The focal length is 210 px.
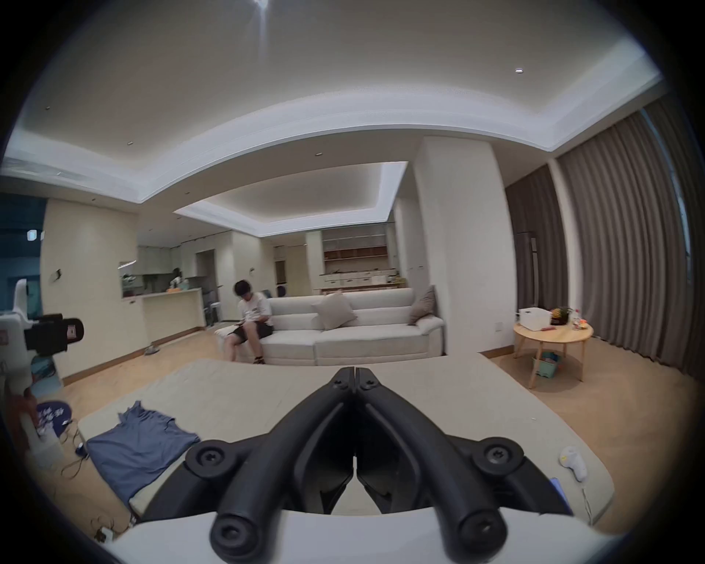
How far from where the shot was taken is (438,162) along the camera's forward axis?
1759 mm

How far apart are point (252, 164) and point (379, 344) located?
2.46 m

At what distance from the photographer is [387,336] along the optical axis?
6.694 feet

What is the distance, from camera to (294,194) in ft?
12.87

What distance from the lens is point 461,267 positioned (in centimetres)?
179.9

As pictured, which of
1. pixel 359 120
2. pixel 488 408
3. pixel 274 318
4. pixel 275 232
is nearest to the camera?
pixel 488 408

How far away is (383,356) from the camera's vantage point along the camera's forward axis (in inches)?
79.38

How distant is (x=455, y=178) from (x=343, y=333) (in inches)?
80.12

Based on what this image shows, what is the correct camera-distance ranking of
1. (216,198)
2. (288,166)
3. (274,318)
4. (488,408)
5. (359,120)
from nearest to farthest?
1. (488,408)
2. (359,120)
3. (288,166)
4. (274,318)
5. (216,198)

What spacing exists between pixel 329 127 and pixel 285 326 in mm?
2439

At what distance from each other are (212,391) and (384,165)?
3.48 meters

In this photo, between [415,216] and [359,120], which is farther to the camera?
[415,216]

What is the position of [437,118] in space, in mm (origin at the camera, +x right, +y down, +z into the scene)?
(896, -1714, 1620)

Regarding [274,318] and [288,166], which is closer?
[288,166]

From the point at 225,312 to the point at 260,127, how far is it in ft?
15.44

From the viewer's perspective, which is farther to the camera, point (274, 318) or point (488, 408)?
point (274, 318)

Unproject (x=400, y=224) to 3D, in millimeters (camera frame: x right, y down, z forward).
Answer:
(973, -1160, 4005)

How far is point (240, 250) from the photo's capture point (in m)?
5.18

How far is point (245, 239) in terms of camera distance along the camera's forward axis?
5422mm

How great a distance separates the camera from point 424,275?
386.0 centimetres

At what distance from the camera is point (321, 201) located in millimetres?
4560

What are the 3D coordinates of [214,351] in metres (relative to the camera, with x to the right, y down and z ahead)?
(-2.158, 1.096, 2.708)

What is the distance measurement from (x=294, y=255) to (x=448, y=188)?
18.927 feet
